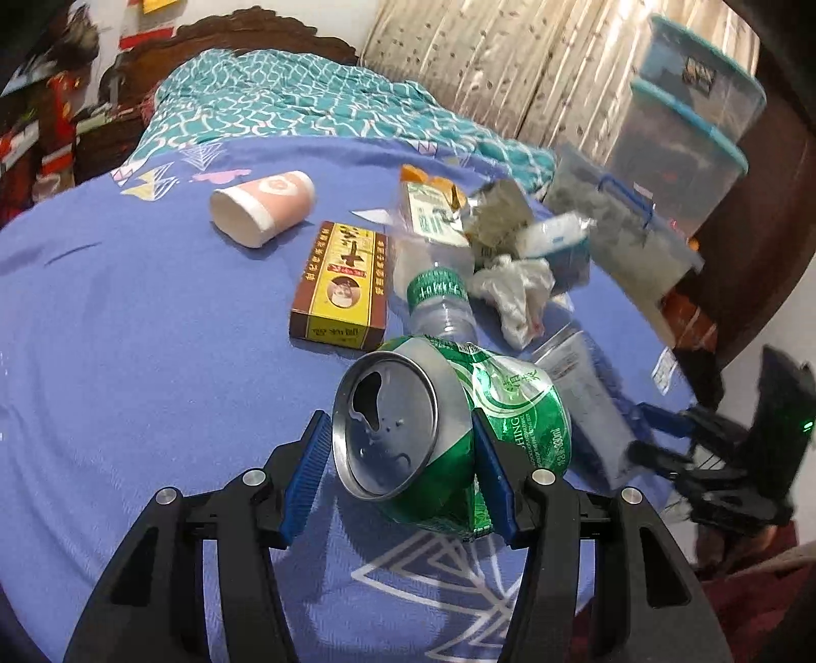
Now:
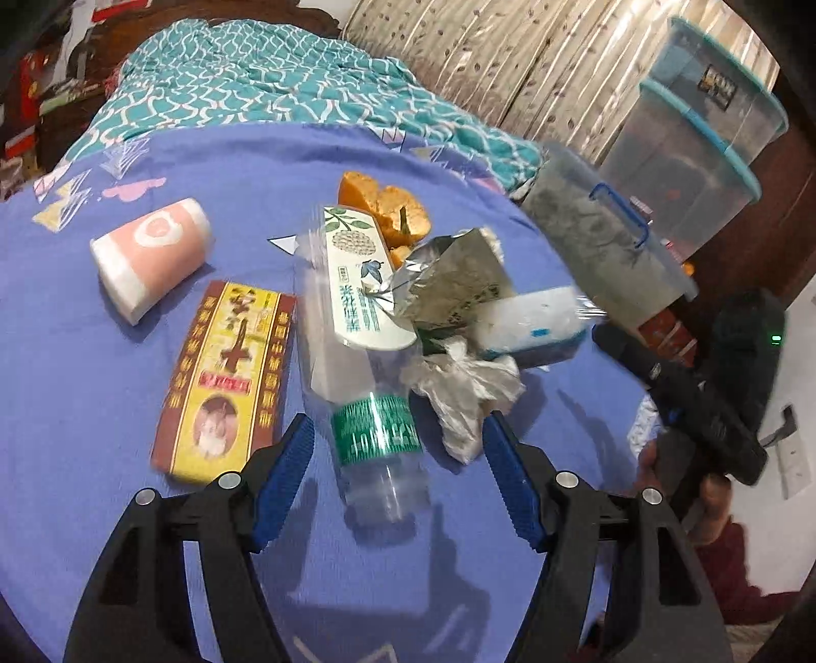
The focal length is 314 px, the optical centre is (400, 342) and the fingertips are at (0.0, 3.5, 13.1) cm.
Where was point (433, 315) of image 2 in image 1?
[486, 240]
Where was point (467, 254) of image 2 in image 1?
[506, 193]
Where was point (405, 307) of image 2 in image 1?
[469, 225]
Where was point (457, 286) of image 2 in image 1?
[501, 218]
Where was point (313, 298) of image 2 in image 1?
[399, 230]
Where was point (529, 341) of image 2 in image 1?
[551, 247]
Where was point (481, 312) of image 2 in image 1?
[517, 235]
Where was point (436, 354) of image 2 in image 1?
[490, 267]
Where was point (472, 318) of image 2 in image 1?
[512, 241]
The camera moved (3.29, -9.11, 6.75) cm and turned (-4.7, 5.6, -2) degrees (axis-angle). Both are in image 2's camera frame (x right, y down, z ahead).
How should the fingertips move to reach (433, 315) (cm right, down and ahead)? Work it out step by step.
In image 1: (486, 240)
Lens distortion: too large to triangulate
Depth: about 17.1 cm
Right of the camera = (x - centre x) * depth / focal length = (433 - 400) * 17.1 / 314 = 1.8 cm
Down from the camera = (y - centre y) * depth / focal length = (315 - 342) * 17.1 / 314 = -1.5 cm
From the fingertips = (right, down, depth) - fingertips = (1.8, -1.5, 17.1) - (0.0, 3.5, 13.1) = (1.8, -5.0, 4.0) cm
Is that point where the fingertips would close? no
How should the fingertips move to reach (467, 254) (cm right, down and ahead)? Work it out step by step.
In image 1: (506, 193)
Lens distortion: too large to triangulate
Depth: about 15.1 cm
Right of the camera: about 3.4 cm
Down from the camera: about -4.4 cm
From the fingertips = (right, down, depth) - fingertips = (3.4, -4.4, 15.1) - (0.0, 3.5, 13.1) = (3.4, -7.9, 2.0) cm
Is that point where the fingertips would close? no
